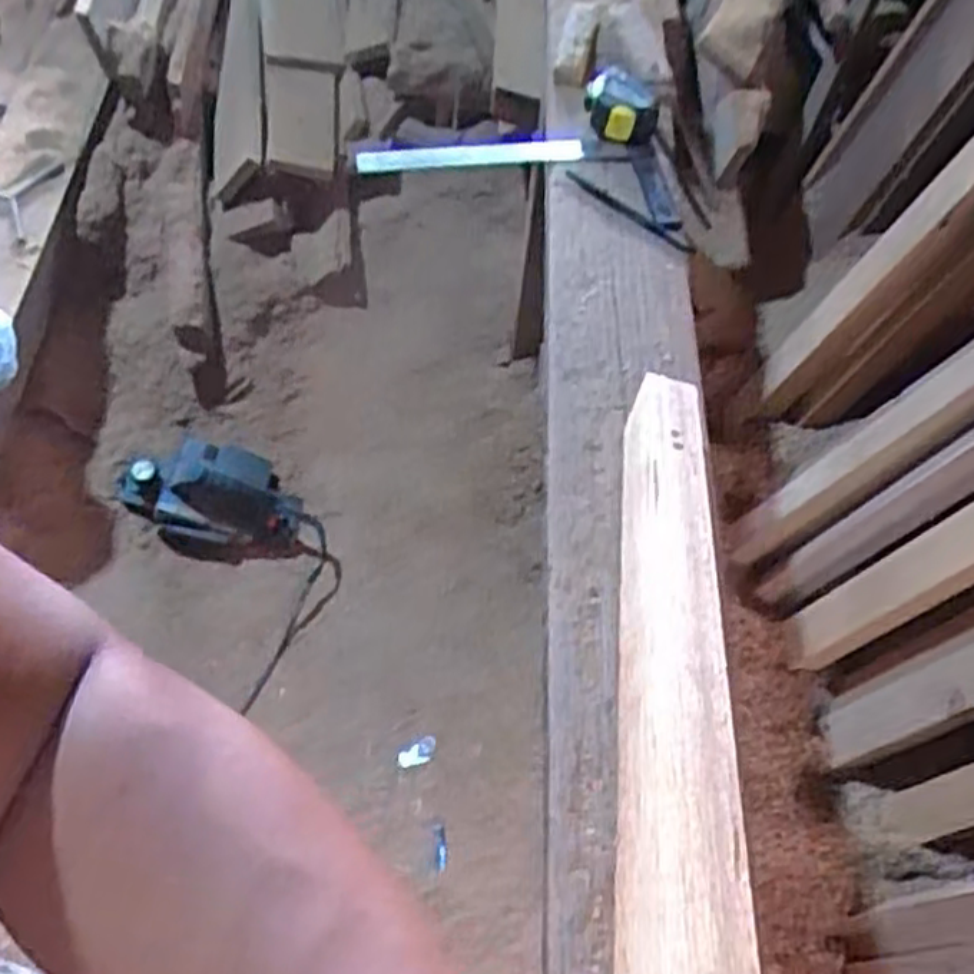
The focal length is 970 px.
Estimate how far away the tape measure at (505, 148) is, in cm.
91.9
